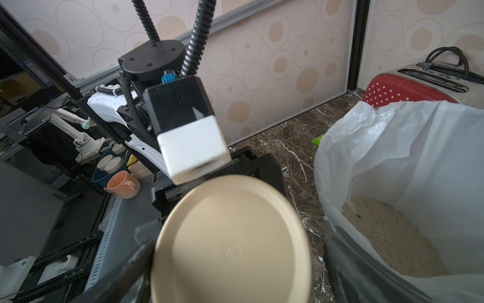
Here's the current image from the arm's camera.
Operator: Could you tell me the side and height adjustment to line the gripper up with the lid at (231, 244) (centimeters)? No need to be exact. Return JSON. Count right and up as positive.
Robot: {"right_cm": -1, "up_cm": 1}
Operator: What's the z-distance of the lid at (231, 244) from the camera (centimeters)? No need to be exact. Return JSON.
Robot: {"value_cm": 8}
